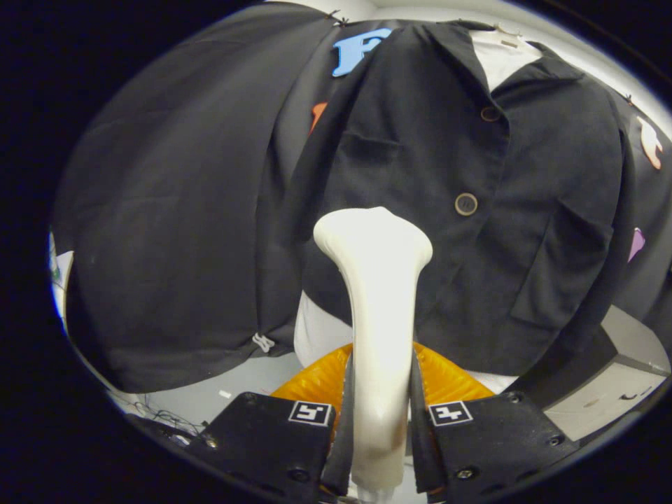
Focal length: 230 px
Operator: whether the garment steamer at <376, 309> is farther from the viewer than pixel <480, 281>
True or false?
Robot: false
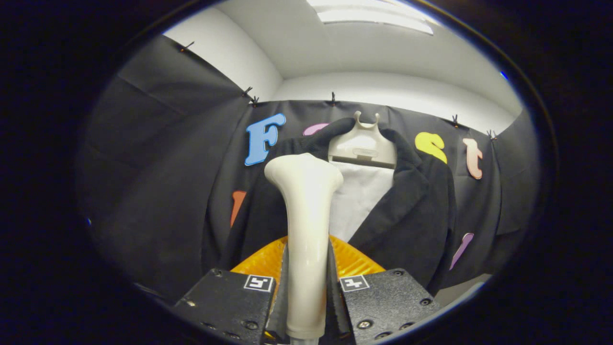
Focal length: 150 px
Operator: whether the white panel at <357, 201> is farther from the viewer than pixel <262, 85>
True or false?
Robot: false
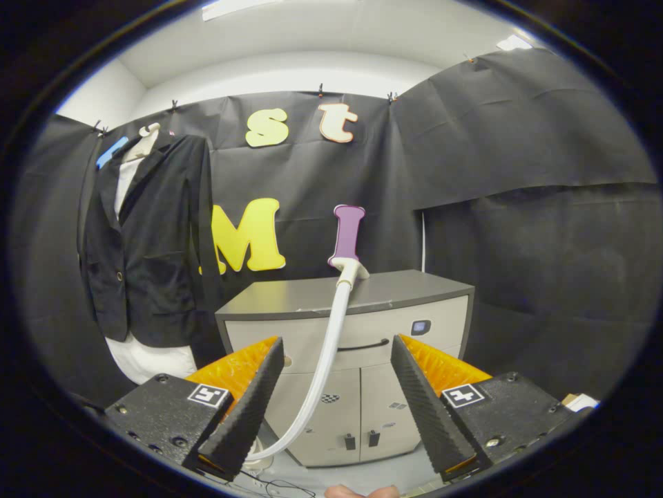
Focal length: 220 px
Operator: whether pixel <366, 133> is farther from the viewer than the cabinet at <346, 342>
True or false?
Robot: true
